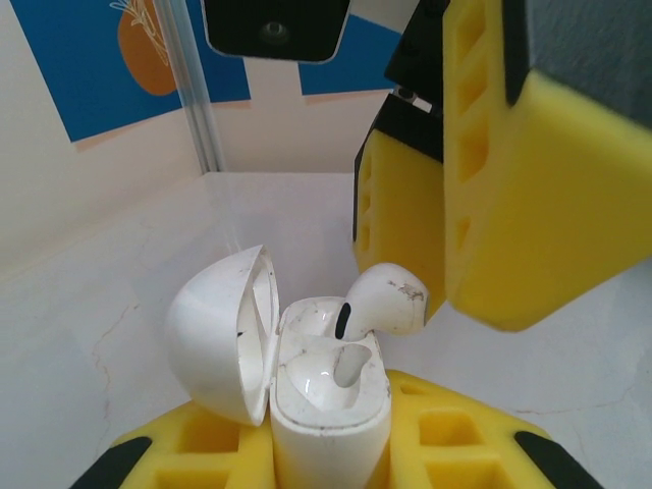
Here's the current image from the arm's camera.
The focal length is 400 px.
Find the distance between the white earbud located at (385, 301) and the charging case located at (240, 357). (Unit: mm) Just the number. -> 32
To pick up the white earbud located at (385, 301), how wide is it across, in mm? Just the number. -> 16
Work out how far the white earbud located at (385, 301) is from the camera's viewpoint. (Unit: mm) Just the number. -> 79
